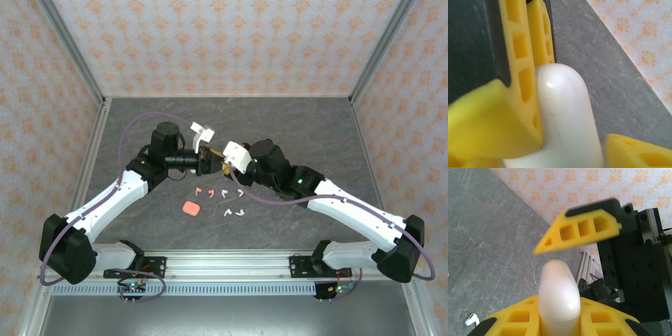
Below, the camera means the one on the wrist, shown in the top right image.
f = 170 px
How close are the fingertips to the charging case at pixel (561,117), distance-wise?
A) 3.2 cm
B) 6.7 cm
A
